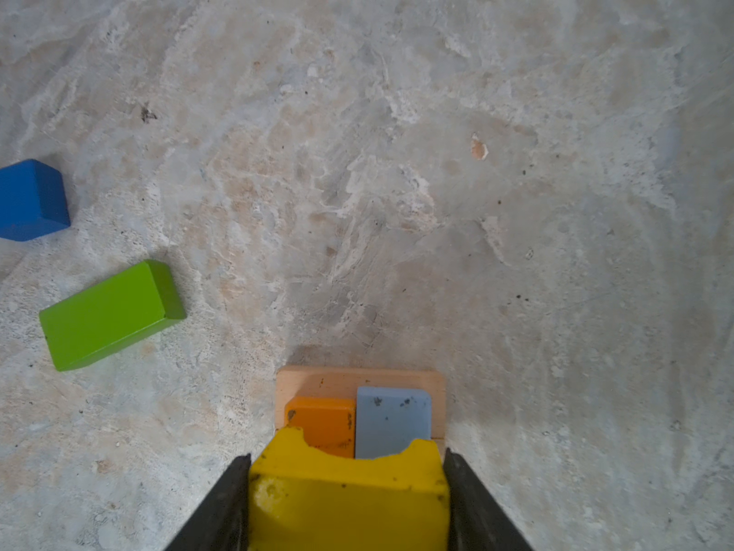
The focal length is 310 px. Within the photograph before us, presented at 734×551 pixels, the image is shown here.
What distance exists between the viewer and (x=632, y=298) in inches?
5.98

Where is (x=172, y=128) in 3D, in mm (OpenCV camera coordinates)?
(-105, -73, 165)

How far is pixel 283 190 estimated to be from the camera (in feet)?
0.52

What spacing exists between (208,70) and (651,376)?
262mm

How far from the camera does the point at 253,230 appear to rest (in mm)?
157

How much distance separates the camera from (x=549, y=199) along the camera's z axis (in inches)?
6.22

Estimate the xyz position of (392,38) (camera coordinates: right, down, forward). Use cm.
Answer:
(1.2, -11.4, 16.9)

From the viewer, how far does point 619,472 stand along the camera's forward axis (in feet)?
0.47

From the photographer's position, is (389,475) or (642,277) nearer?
(389,475)

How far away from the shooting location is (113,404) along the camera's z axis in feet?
0.48

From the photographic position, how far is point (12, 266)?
0.514 ft

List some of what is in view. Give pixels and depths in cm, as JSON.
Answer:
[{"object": "light-blue bar", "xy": [392, 419], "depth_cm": 11.8}, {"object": "green bar", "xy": [111, 315], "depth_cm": 13.8}, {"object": "orange bar", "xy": [321, 423], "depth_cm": 11.9}]

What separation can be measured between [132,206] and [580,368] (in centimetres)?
23.7

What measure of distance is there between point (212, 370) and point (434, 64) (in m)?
0.18

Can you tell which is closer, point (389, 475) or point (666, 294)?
point (389, 475)

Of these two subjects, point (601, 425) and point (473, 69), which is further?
point (473, 69)

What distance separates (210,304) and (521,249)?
157mm

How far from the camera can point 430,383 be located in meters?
0.13
